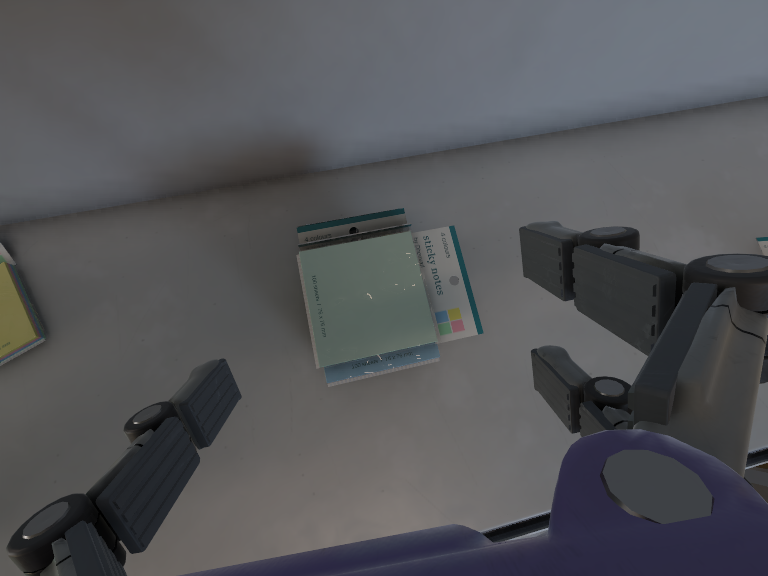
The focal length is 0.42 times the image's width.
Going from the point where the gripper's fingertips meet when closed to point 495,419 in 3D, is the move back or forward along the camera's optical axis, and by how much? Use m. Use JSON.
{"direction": "forward", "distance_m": 0.128}

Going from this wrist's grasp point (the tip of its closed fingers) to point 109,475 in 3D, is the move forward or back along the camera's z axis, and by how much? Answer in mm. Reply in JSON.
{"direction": "back", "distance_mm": 53}

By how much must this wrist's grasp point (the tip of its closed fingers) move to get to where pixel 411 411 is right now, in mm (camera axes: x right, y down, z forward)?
(25, 74, 127)

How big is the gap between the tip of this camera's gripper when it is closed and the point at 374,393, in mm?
143

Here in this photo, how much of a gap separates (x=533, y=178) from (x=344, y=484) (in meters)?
0.325

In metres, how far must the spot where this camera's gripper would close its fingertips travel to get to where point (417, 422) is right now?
0.152

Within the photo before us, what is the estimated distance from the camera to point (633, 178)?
34.7 cm

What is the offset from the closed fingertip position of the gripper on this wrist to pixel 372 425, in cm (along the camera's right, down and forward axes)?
(-0.6, 8.3, 12.2)

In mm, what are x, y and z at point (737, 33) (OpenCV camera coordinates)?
(300, -216, 289)

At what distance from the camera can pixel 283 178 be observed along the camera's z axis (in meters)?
0.329

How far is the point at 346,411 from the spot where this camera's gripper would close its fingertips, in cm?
14.7

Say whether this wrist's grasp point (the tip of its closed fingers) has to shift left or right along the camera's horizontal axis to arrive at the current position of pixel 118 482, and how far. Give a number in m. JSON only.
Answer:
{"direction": "left", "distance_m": 0.065}

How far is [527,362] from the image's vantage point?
287 mm

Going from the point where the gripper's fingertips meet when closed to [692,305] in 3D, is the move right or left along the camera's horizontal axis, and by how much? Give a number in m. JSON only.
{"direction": "right", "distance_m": 0.054}

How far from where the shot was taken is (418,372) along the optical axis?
28.1cm

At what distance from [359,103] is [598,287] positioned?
0.242 m

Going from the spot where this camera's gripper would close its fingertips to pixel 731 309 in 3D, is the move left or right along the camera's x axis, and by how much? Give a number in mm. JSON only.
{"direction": "right", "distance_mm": 59}

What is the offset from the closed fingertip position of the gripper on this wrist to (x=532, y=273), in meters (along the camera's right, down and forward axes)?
(0.058, -0.030, -0.019)

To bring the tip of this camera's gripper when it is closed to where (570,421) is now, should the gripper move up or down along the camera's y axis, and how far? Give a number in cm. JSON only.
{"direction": "down", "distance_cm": 2.4}

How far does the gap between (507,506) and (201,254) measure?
32.3 cm
